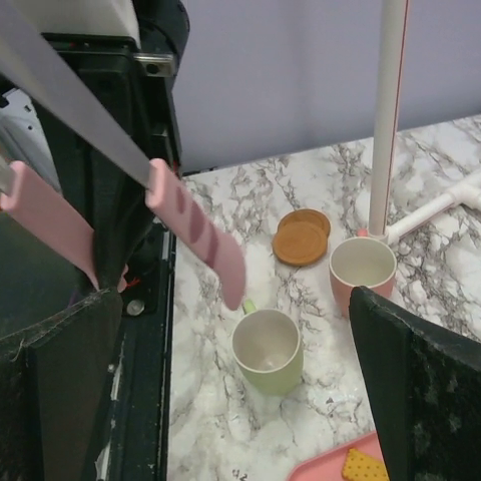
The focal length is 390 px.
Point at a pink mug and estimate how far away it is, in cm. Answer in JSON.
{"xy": [362, 261], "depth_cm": 53.9}
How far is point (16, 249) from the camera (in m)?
0.794
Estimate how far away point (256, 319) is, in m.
0.481
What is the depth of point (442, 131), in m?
0.788
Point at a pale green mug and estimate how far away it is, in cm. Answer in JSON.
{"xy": [267, 338], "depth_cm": 50.8}
